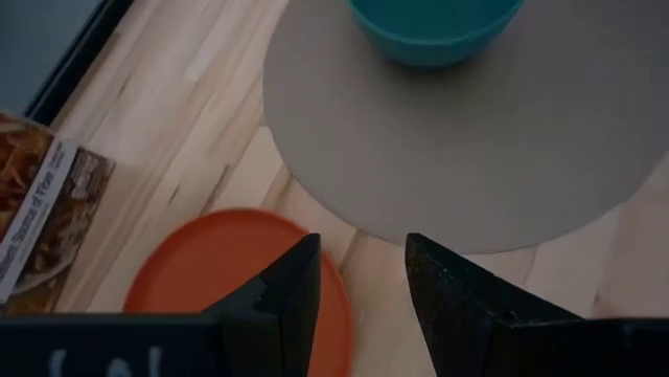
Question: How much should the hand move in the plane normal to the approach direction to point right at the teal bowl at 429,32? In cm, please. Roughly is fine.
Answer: right by 8 centimetres, up by 9 centimetres

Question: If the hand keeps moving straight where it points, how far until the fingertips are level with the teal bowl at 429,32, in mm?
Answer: 271 millimetres

